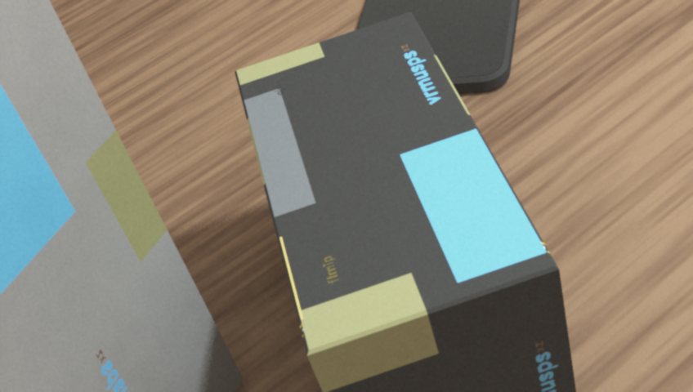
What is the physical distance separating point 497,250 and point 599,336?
0.255 ft

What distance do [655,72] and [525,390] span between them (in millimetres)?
177

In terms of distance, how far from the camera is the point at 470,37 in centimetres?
41.3

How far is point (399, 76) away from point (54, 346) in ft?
0.424

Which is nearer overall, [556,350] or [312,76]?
[556,350]

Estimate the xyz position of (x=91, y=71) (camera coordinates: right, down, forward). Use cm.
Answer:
(-12.8, -6.2, 48.5)

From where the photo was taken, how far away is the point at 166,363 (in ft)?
0.915

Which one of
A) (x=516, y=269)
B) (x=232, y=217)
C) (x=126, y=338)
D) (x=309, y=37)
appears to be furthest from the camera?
(x=309, y=37)

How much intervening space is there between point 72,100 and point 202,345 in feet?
0.308

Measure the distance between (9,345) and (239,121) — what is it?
21.0 cm

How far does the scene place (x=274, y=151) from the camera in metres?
0.285

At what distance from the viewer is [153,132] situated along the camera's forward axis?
17.02 inches

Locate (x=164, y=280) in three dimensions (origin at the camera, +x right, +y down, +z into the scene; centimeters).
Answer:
(-5.1, 2.4, 27.2)

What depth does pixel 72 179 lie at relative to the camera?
9.27 inches

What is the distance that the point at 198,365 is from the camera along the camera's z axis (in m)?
0.292

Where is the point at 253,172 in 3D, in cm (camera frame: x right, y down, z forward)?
(-3.8, -0.9, 39.4)

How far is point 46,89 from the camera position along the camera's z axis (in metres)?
0.224

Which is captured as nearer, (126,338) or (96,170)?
(96,170)

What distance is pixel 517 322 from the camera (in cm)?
23.6

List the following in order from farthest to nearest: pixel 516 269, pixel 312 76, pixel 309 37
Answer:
pixel 309 37, pixel 312 76, pixel 516 269

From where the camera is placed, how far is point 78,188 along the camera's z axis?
23.8 cm

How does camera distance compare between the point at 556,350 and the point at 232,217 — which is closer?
the point at 556,350

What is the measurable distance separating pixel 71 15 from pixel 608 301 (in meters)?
0.354
